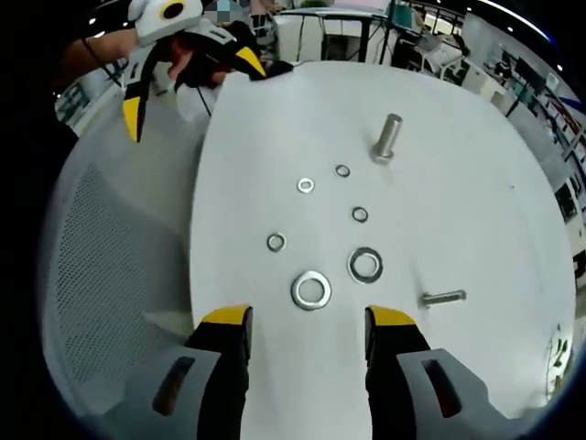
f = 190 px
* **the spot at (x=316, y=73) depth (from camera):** 35.5 cm
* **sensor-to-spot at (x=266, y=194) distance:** 21.1 cm
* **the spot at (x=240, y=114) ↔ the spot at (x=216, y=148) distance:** 8.9 cm
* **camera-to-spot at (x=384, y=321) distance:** 8.0 cm
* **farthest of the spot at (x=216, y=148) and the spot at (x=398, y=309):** The spot at (x=216, y=148)
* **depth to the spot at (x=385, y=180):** 21.6 cm
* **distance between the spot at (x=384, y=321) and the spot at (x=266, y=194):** 17.2 cm
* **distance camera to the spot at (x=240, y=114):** 28.6 cm
